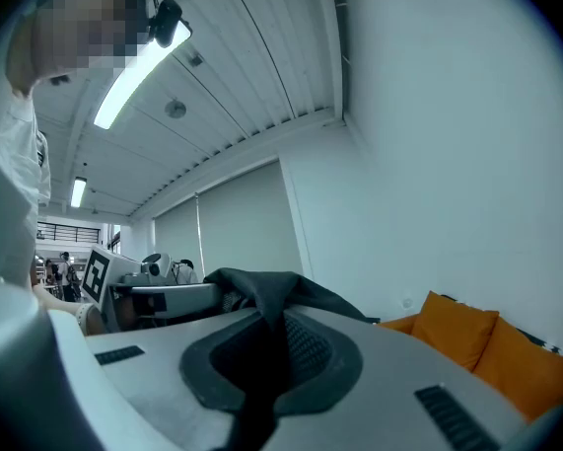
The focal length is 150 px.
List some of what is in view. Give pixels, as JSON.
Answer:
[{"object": "orange cushions", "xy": [475, 338]}]

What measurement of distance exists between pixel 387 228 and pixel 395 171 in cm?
61.4

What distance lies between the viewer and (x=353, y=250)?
4.821 feet

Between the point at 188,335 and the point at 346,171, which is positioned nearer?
the point at 188,335

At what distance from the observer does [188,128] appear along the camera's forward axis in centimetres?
149.9

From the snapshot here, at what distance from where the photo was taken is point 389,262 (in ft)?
4.35

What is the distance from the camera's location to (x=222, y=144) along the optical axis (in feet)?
6.38

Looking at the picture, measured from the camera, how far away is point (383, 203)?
4.642ft

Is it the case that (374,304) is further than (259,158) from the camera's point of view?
No

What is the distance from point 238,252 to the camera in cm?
200.1

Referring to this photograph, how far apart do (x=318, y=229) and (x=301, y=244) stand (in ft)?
0.85

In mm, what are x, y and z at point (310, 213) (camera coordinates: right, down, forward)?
(325, -134, 1665)

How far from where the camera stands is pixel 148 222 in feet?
8.75

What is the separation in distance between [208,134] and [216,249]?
1.65 m

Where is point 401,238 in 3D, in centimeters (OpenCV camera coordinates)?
(115.6, 12.5, 120.3)

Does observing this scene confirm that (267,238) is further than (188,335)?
Yes

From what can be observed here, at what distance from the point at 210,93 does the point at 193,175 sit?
140.1cm

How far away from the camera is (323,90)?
1.40m
